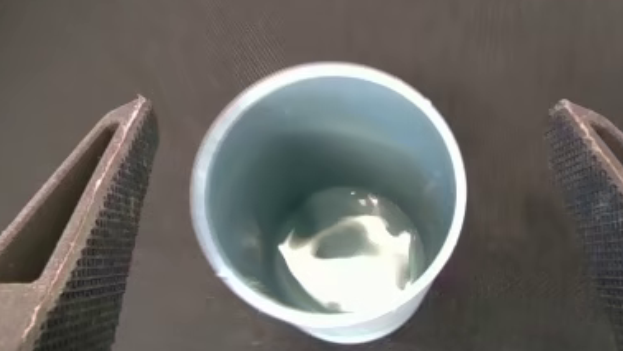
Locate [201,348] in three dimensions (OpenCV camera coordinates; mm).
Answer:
(-47, 74, 232)

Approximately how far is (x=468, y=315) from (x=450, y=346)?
15 mm

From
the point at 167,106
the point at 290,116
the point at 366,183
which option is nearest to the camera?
the point at 290,116

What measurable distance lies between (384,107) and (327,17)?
0.14 metres

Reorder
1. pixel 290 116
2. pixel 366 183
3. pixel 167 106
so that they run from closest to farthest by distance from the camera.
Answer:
1. pixel 290 116
2. pixel 366 183
3. pixel 167 106

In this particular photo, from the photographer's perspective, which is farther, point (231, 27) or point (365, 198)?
point (231, 27)

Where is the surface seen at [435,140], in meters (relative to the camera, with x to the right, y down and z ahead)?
(0.035, -0.010, 0.151)

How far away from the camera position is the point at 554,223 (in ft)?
0.76

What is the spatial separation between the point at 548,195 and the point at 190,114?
178 millimetres

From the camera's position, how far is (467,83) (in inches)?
10.40

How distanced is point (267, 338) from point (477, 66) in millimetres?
165

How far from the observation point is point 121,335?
0.24m

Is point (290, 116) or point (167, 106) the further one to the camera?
point (167, 106)

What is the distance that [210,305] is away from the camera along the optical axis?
23.8 cm

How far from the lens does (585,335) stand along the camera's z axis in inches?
8.45

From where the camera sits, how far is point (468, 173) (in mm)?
247

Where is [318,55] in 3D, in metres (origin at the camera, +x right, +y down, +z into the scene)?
(0.004, -0.065, 0.282)

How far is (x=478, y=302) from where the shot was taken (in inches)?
8.85

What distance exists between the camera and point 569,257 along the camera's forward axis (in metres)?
0.23

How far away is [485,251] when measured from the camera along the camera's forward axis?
0.23 metres

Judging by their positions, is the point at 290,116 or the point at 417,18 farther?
the point at 417,18

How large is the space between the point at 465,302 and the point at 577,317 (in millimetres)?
44

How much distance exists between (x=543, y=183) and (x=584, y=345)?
68 millimetres
